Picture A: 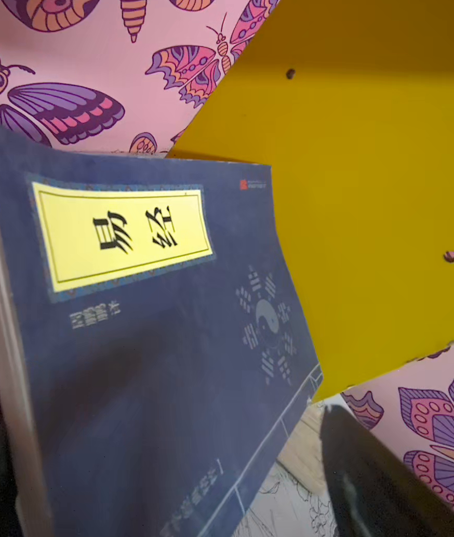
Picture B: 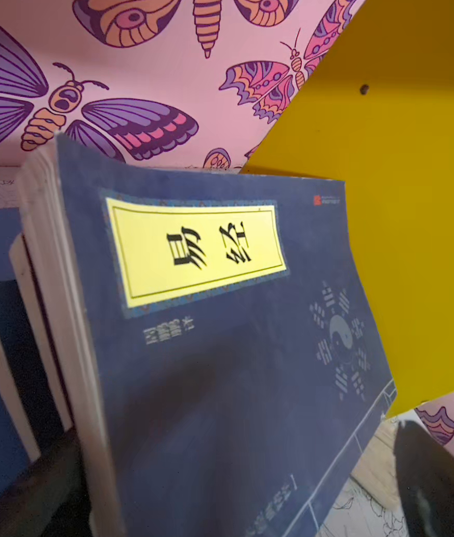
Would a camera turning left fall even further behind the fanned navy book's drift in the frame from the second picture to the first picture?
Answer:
No
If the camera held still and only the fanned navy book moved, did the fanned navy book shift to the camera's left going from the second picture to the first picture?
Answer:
Yes
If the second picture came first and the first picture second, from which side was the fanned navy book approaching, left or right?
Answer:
Right
